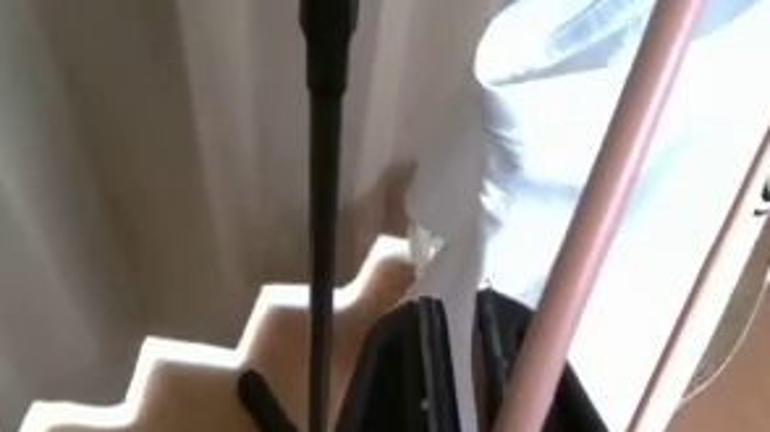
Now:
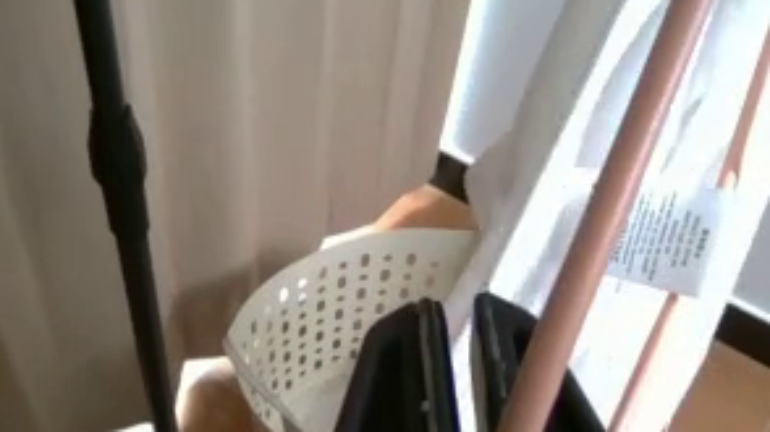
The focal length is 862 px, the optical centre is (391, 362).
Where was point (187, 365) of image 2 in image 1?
[380, 239]
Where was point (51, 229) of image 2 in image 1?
[279, 69]
